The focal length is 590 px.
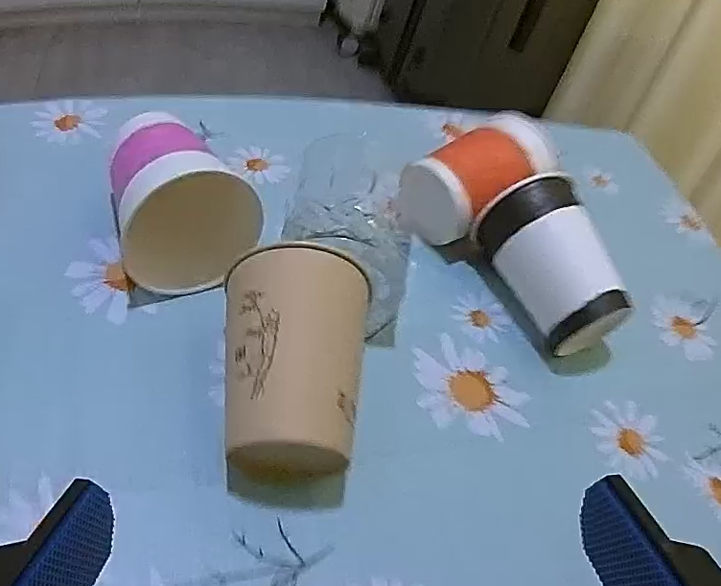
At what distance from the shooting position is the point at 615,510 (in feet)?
0.32

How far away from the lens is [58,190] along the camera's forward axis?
1.093 ft

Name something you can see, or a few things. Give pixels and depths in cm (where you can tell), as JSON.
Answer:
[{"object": "clear glass", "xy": [350, 217]}, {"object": "plain brown cup", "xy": [292, 361], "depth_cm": 22.8}, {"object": "daisy tablecloth", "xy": [177, 447], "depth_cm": 25.0}]

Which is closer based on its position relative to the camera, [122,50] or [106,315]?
[106,315]

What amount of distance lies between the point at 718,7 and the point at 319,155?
99.3 cm

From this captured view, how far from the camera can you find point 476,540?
0.837 ft

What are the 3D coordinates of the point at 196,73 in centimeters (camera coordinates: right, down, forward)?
(-37.4, -50.7, 126.0)

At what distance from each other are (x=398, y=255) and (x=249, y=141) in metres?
0.17

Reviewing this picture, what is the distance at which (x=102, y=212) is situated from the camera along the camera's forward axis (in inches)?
13.03

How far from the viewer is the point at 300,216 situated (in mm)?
290

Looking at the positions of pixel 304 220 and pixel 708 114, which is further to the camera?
pixel 708 114

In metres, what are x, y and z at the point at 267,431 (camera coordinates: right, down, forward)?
(-0.034, 0.051, 0.215)

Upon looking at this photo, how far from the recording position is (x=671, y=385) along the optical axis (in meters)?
0.36

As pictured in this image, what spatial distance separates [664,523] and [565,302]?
13.9 cm

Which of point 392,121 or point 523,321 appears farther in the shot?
point 392,121

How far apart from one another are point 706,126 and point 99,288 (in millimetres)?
1086

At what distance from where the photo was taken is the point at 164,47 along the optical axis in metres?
1.31

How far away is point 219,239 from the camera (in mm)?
296
